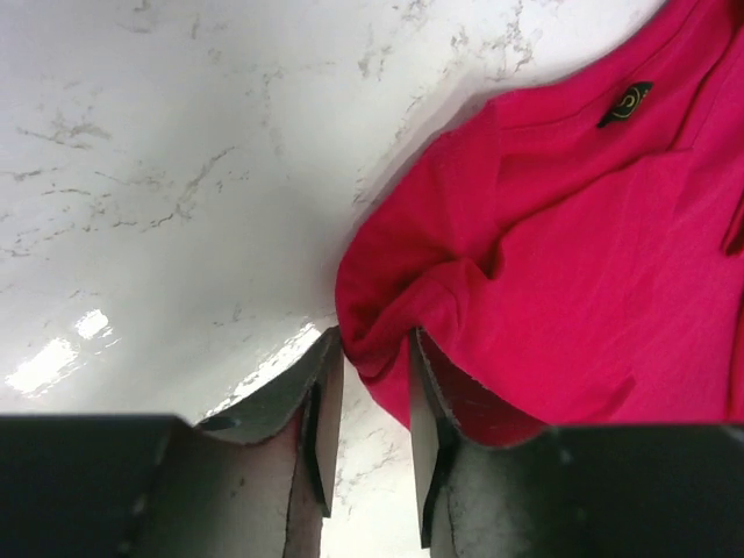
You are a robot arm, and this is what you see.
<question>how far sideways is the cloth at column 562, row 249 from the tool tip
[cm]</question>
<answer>Approximately 8.5 centimetres to the right.</answer>
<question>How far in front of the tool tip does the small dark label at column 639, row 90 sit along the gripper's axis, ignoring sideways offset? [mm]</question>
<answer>91 millimetres along the approach axis.</answer>
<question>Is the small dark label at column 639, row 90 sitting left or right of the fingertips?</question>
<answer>Right.</answer>
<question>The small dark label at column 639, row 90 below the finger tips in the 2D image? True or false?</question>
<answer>False.</answer>
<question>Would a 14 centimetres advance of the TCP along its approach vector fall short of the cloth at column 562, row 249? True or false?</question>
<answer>False.</answer>
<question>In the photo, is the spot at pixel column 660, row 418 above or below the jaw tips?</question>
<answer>The spot at pixel column 660, row 418 appears below the jaw tips in the photo.</answer>
